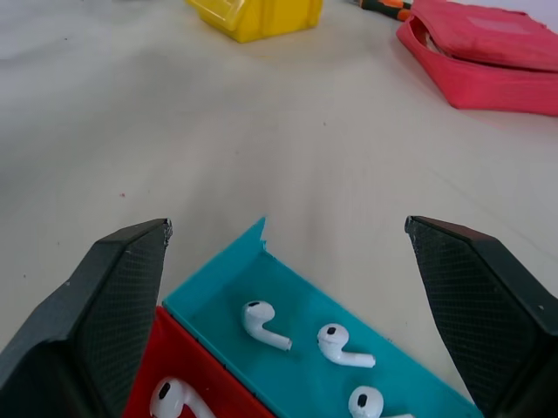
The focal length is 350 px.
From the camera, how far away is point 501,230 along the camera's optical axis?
259 millimetres

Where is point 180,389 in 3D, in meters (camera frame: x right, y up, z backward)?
(-0.040, -0.079, -0.147)

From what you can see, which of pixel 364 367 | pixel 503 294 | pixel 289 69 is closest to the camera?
pixel 503 294

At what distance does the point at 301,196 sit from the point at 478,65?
26.7 cm

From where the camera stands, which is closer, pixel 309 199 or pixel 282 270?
pixel 282 270

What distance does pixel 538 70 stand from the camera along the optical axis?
366mm

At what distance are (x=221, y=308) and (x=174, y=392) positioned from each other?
49 mm

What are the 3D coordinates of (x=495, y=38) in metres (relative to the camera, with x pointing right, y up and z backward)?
(0.256, 0.194, -0.393)

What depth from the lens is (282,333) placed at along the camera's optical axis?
0.18 metres

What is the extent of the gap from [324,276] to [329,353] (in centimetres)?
5.0

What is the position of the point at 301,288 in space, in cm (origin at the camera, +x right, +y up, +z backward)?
(1.6, -4.8, -20.1)

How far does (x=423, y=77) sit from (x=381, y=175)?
8.76 inches

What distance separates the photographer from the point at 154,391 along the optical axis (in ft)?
0.49

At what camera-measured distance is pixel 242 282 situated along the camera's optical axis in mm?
198

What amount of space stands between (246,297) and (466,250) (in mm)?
138

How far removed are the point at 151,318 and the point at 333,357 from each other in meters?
0.12

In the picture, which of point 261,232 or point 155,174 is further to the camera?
point 155,174

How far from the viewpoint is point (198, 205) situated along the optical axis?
23.9cm

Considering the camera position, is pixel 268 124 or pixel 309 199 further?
pixel 268 124

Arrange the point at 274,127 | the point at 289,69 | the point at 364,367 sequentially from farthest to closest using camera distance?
the point at 289,69
the point at 274,127
the point at 364,367

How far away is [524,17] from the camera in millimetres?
490

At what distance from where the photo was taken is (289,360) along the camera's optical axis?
0.566 ft

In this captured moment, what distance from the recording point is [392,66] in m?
0.44
